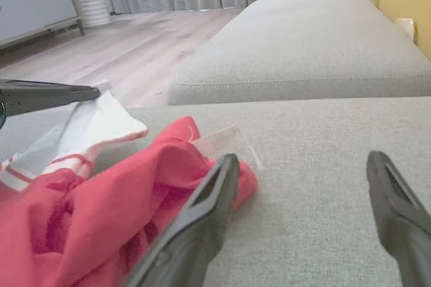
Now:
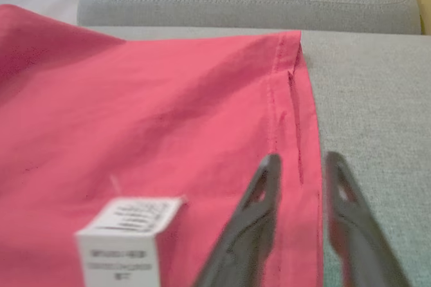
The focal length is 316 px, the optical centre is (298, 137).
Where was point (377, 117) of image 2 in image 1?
[427, 146]
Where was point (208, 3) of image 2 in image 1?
[272, 85]
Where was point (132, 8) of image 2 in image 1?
[213, 93]
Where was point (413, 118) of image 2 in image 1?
out of view
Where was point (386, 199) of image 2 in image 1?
out of view
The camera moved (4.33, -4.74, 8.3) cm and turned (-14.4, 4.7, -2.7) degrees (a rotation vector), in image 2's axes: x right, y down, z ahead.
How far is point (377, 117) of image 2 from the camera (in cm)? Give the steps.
In image 1: (427, 146)
Lens distortion: small
Corrected for the turn = (427, 146) rotated by (14.4, -4.7, 2.7) degrees = (401, 72)
Shift in y = 72 - 117 = -45 px
Pixels from centre = 72 - 137 = -65 px
Depth = (focal length * move down - pixels from centre * move ahead) / shift = (316 * (-4.74) - (-65) * 8.3) / (-45) = (-1497.84 - (-539.5)) / (-45) = -958.34 / (-45) = 21.3 cm
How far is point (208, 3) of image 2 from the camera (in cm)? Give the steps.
In image 1: (272, 85)
Lens distortion: small
Corrected for the turn = (272, 85) rotated by (14.4, -4.7, 2.7) degrees = (247, -5)
Shift in x = 247 - 208 = 39 px
Pixels from centre = 247 - 298 = -51 px
Depth = (focal length * move right - pixels from centre * move ahead) / shift = (316 * 4.33 - (-51) * 8.3) / 39 = (1368.28 - (-423.3)) / 39 = 1791.58 / 39 = 45.9 cm
